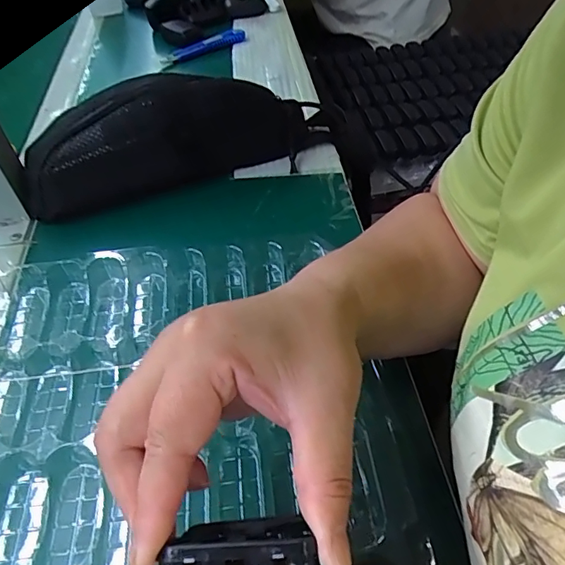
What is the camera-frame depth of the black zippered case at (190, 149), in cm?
49.8
